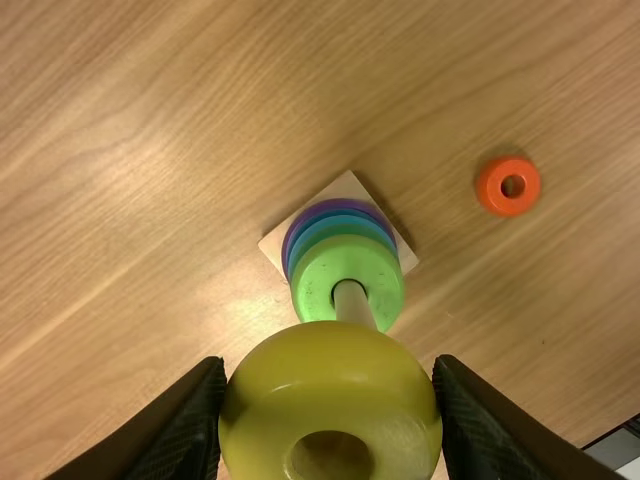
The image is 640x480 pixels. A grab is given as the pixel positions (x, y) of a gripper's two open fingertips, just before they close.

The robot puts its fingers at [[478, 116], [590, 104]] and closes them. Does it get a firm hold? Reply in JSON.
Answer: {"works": false, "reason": "misses"}

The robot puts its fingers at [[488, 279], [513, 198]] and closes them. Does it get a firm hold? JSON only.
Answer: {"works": false, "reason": "finger_hits_object"}

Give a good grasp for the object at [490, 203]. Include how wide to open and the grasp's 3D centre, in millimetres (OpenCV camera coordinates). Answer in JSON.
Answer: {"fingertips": [[494, 228], [508, 142]], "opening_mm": 63, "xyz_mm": [130, -38, 285]}

